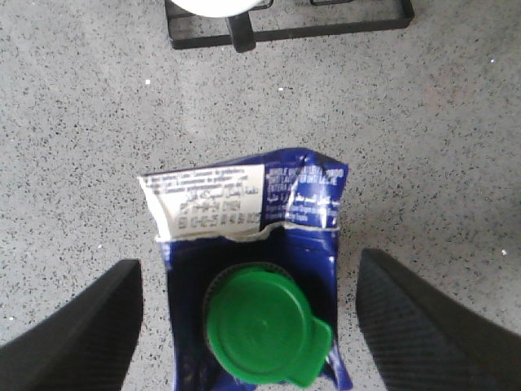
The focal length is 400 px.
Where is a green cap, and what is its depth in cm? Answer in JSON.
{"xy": [263, 327], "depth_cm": 12.0}
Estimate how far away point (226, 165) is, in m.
0.128
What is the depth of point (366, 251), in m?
0.110
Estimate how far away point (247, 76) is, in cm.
36.5
